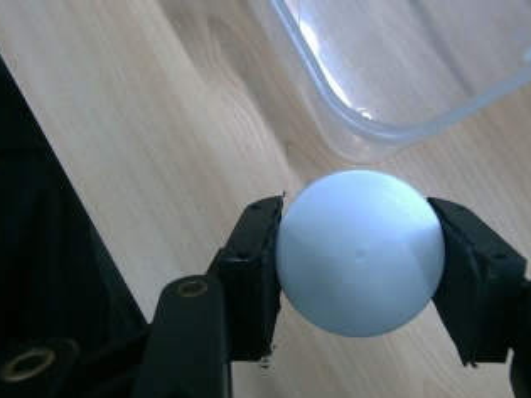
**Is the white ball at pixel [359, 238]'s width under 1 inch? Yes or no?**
No.

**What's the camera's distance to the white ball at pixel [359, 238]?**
8.4 centimeters.

